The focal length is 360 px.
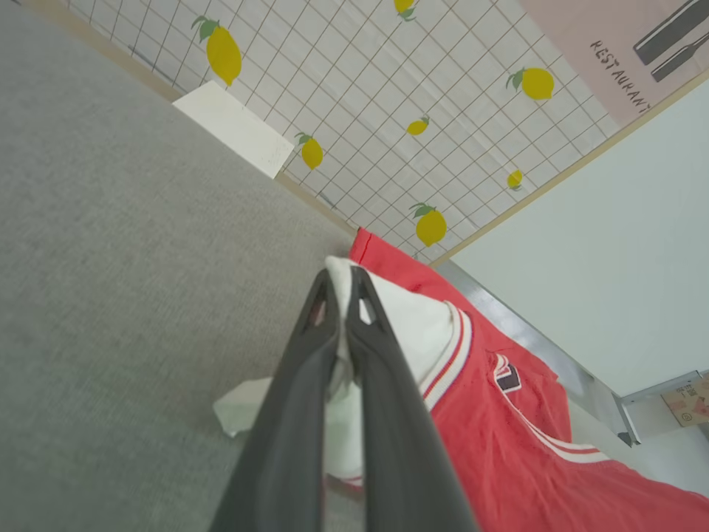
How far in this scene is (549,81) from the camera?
0.66 meters

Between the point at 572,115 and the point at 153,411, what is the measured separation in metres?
0.82

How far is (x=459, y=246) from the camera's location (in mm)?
930

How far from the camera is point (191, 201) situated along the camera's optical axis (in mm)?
235

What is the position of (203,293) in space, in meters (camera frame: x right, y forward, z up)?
(-0.086, 0.201, -0.016)

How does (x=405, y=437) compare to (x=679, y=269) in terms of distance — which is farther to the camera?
(x=679, y=269)

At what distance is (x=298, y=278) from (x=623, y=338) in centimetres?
148.8

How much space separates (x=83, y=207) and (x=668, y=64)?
2.888ft

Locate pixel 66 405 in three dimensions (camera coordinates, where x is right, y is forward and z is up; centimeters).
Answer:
(-11.4, 13.3, -5.5)

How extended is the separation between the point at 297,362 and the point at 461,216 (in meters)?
0.85

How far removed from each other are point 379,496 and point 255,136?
76.3 cm

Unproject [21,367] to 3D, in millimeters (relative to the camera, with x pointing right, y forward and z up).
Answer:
(-130, 129, -40)

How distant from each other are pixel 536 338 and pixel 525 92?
999mm

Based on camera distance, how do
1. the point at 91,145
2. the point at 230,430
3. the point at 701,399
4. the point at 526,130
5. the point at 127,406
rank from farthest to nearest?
the point at 701,399
the point at 526,130
the point at 91,145
the point at 230,430
the point at 127,406

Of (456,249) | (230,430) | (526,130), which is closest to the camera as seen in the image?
(230,430)

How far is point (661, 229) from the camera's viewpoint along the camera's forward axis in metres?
1.03

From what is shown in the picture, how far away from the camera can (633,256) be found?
1.10 metres

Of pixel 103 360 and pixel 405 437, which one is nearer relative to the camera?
pixel 405 437

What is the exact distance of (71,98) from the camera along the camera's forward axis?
219 mm

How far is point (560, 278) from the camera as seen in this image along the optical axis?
119.2cm

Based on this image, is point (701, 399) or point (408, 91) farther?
point (701, 399)

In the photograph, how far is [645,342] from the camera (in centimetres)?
133.5

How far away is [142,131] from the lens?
0.24 meters
